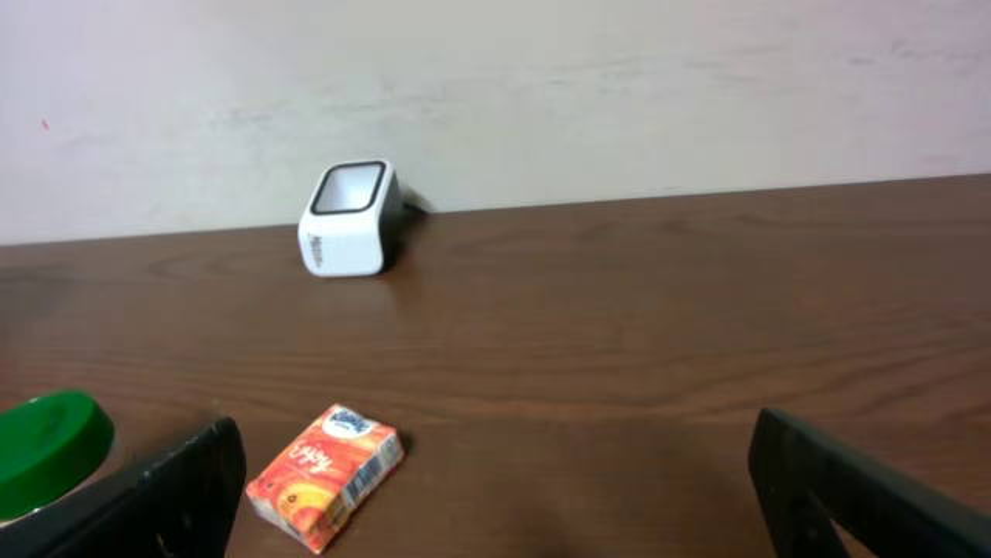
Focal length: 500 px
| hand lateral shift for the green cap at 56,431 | 22.4 cm left |
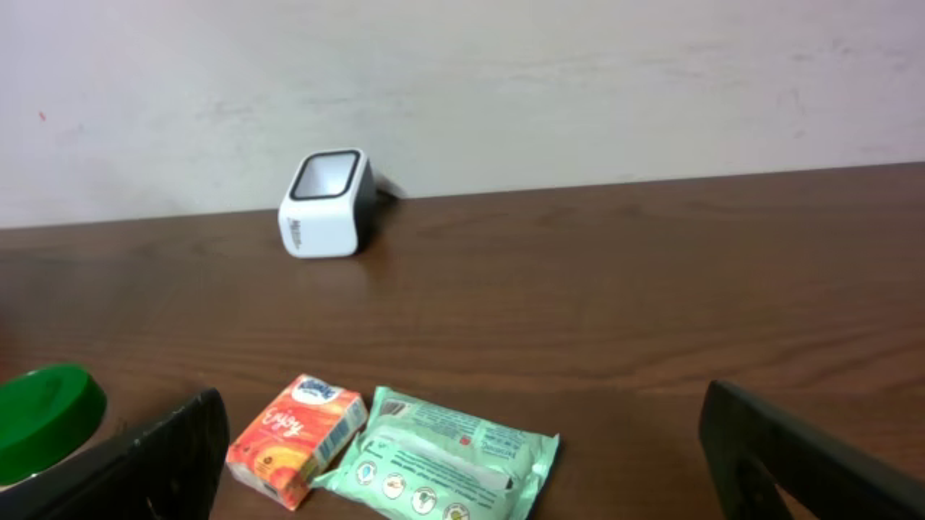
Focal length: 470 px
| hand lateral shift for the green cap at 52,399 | 22.3 cm left |
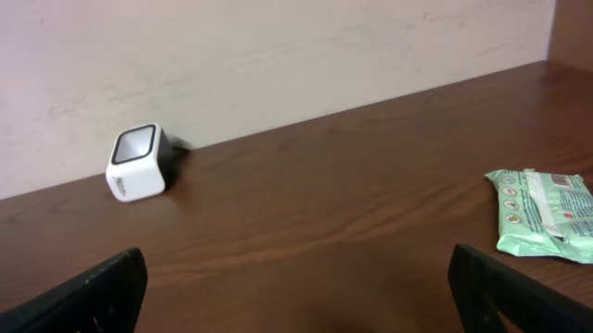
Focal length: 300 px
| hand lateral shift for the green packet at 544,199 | 23.3 cm right |
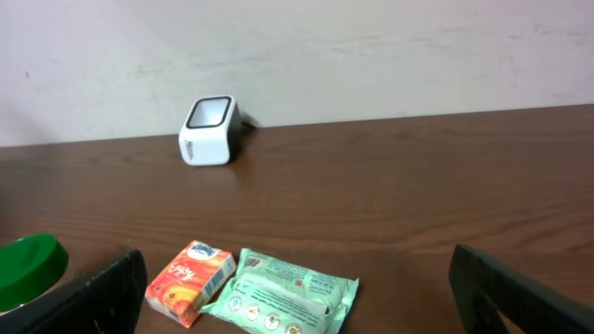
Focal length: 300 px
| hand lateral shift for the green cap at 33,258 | 22.2 cm left |
